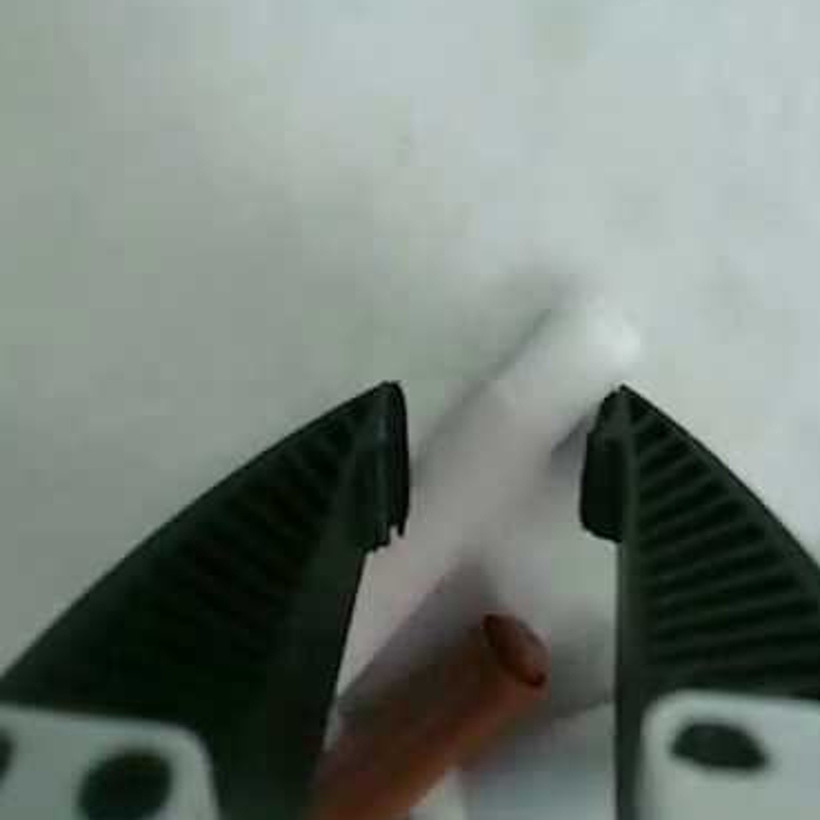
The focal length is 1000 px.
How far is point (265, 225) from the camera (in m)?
0.152
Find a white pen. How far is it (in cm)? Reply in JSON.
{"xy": [545, 372], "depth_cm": 15.0}
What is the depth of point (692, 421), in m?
0.151
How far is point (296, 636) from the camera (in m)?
0.099
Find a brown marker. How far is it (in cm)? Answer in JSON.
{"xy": [434, 721], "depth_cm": 14.8}
